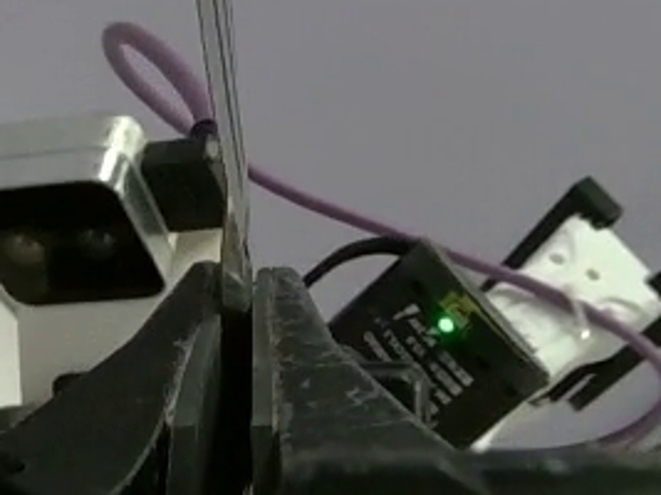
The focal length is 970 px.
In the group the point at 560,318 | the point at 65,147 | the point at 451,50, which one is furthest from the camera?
the point at 451,50

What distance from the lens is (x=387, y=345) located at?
292 mm

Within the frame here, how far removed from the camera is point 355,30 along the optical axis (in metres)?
0.851

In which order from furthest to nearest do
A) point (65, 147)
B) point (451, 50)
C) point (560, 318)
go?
point (451, 50) > point (560, 318) > point (65, 147)

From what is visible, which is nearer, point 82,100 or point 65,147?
point 65,147

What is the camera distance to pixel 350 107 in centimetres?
86.6

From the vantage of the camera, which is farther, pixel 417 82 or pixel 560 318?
pixel 417 82

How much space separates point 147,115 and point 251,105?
0.319 feet

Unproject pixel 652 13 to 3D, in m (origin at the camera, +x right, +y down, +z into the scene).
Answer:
(0.279, -0.204, 0.843)

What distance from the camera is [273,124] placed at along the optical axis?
2.855 feet

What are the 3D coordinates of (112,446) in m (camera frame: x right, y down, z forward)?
(-0.018, 0.016, 0.078)

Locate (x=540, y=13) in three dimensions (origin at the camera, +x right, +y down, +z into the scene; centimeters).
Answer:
(18.3, -20.5, 84.5)

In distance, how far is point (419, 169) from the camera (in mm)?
877

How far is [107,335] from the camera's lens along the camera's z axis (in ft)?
0.787

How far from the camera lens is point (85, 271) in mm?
234

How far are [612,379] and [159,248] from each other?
14.60 inches

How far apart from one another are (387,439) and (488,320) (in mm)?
205

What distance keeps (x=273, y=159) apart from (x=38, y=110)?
22.1 cm

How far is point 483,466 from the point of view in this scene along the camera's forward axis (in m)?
0.034

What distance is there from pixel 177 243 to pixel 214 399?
5.27 inches

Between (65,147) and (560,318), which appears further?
(560,318)

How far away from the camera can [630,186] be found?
880 mm

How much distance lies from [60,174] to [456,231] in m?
0.695
